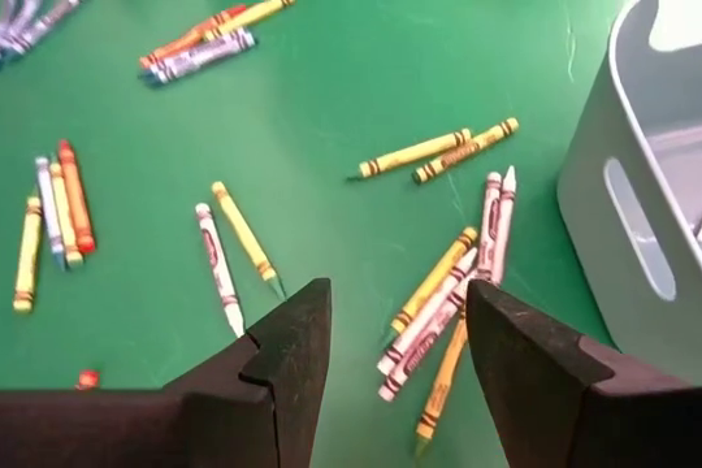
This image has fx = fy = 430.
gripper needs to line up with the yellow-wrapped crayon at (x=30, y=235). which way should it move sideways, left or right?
Left.
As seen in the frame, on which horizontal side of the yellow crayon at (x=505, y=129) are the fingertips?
Left.
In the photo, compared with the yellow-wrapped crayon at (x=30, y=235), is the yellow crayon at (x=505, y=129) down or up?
Up.
